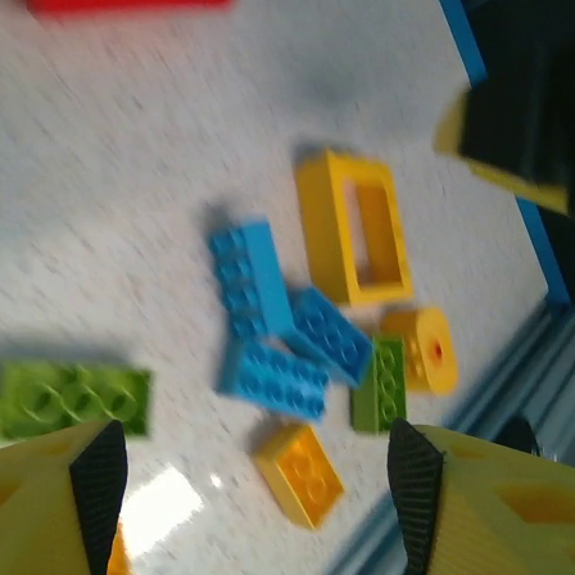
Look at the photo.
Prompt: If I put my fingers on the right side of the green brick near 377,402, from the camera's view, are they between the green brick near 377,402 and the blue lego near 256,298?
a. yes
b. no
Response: b

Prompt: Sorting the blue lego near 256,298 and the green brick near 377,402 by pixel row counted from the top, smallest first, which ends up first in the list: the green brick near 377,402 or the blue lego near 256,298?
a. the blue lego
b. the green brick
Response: a

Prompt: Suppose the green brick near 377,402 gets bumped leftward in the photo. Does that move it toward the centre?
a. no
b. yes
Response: b

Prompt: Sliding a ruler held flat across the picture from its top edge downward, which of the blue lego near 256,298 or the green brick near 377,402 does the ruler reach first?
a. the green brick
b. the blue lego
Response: b

